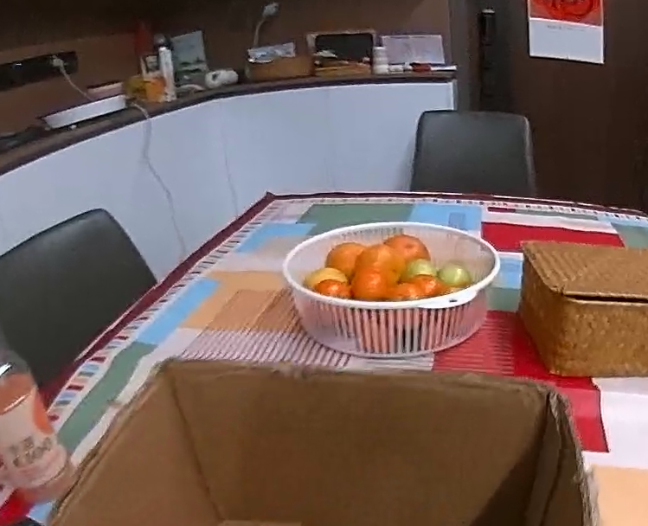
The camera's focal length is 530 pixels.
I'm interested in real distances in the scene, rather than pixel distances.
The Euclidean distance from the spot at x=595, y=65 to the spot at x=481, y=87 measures 53 centimetres.
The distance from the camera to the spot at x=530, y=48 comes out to 210 centimetres.
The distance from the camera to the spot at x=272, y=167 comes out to 211 centimetres.
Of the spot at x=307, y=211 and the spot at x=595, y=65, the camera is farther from the spot at x=595, y=65.
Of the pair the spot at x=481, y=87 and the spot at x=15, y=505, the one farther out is the spot at x=481, y=87.
